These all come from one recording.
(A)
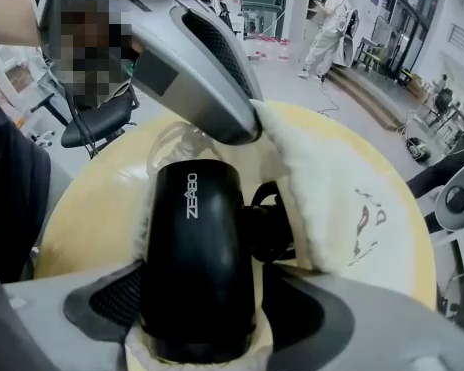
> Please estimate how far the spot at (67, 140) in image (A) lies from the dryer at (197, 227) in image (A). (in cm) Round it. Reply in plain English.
Measured point to point, the spot at (67, 140) in image (A) and the dryer at (197, 227) in image (A) are 108 cm apart.
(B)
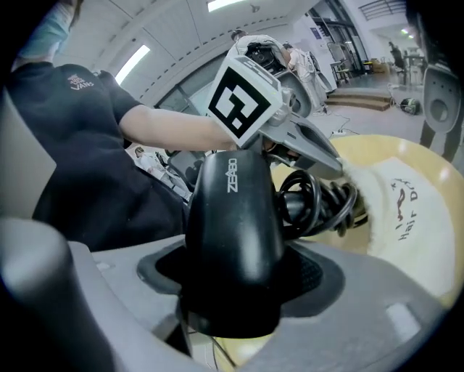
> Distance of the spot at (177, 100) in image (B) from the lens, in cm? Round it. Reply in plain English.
Along the camera's viewing axis, the spot at (177, 100) in image (B) is 264 cm out.
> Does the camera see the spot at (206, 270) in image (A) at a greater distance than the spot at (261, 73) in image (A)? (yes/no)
no
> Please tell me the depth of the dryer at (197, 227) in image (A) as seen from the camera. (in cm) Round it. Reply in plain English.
Measured from the camera, the dryer at (197, 227) in image (A) is 9 cm away.
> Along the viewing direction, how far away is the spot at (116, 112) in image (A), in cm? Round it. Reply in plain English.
The spot at (116, 112) in image (A) sits 67 cm from the camera.
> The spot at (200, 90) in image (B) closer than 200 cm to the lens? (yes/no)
no
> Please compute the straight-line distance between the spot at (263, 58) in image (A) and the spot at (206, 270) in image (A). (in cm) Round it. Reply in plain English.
The spot at (263, 58) in image (A) and the spot at (206, 270) in image (A) sit about 331 cm from each other.
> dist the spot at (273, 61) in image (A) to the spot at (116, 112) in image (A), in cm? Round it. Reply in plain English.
The direct distance between the spot at (273, 61) in image (A) and the spot at (116, 112) in image (A) works out to 287 cm.
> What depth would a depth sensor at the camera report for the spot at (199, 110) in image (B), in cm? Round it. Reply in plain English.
The spot at (199, 110) in image (B) is at a depth of 284 cm.
